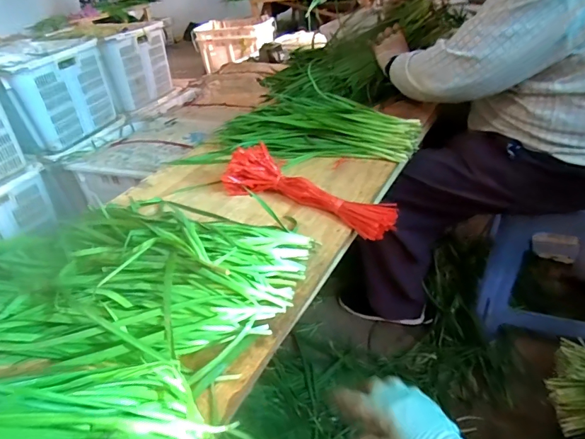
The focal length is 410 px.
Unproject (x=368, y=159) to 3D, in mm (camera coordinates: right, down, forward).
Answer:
(150, -117, 798)

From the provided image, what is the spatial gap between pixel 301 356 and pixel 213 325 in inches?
31.21

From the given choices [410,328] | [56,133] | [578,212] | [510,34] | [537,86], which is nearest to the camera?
[510,34]

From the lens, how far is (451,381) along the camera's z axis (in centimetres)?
107.8

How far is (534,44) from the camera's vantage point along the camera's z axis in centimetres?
70.6

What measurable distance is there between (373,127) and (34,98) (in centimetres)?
148.6

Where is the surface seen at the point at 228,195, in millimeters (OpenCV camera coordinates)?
(-116, -43, 748)

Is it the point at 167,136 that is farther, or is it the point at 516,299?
the point at 167,136

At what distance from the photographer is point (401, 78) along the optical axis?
3.043 ft

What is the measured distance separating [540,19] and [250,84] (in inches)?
68.43

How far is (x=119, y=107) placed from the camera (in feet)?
6.814

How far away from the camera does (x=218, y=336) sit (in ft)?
1.455

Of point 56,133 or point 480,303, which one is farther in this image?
point 56,133

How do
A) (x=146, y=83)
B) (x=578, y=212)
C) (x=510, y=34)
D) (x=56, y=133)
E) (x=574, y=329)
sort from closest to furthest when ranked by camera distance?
(x=510, y=34) → (x=578, y=212) → (x=574, y=329) → (x=56, y=133) → (x=146, y=83)

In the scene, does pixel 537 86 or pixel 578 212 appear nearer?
pixel 537 86

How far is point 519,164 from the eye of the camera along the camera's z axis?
86.6 centimetres

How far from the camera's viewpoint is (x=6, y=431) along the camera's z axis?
0.225 m

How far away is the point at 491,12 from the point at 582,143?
30.7cm

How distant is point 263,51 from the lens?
269.9 cm

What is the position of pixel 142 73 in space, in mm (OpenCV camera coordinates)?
(-782, -758, 2143)

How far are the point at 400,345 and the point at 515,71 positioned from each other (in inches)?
30.01

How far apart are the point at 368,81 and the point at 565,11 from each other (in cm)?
52.6

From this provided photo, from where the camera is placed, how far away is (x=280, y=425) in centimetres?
95.9
